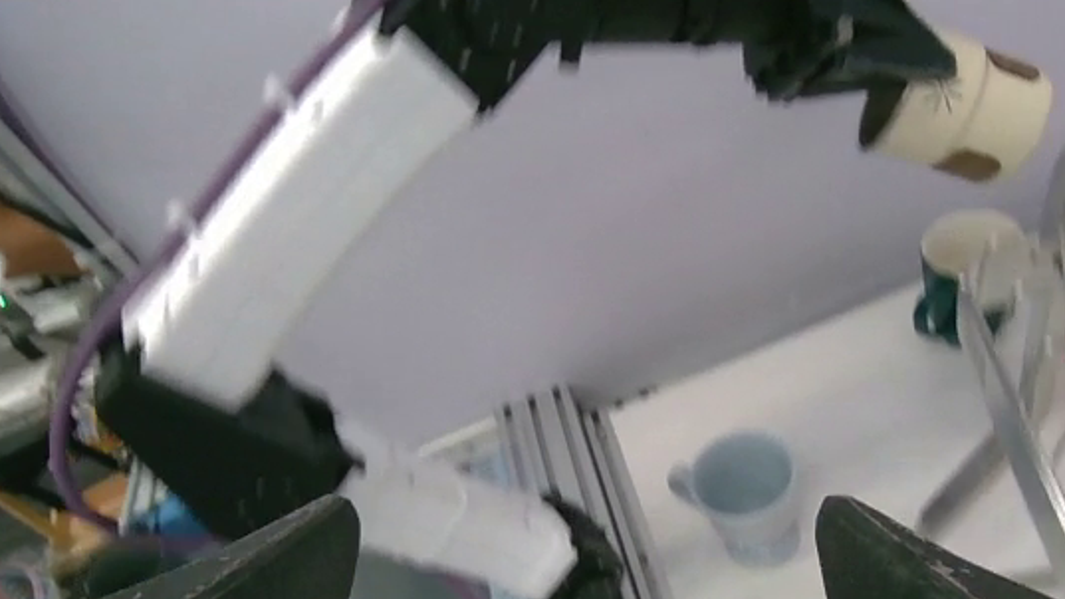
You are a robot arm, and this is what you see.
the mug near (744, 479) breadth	11.6 centimetres
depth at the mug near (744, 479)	65.7 centimetres
